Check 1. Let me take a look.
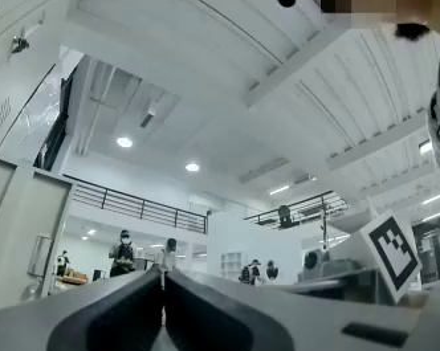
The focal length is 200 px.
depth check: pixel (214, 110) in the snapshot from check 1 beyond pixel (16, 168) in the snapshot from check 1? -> Yes.
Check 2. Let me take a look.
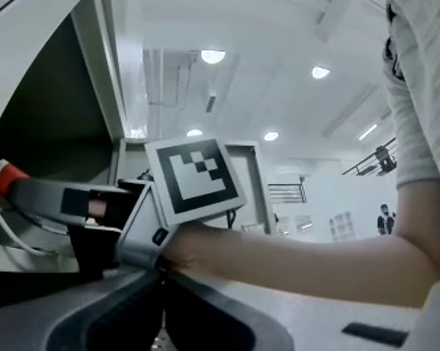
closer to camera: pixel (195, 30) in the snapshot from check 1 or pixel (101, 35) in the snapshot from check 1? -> Pixel (101, 35) in the snapshot from check 1 is nearer.
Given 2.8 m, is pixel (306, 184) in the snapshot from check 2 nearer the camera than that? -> No.
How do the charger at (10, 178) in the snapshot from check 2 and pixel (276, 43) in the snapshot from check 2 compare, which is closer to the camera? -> It's the charger at (10, 178) in the snapshot from check 2.
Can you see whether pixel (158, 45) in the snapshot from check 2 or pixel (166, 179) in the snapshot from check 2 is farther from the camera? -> Probably pixel (158, 45) in the snapshot from check 2.
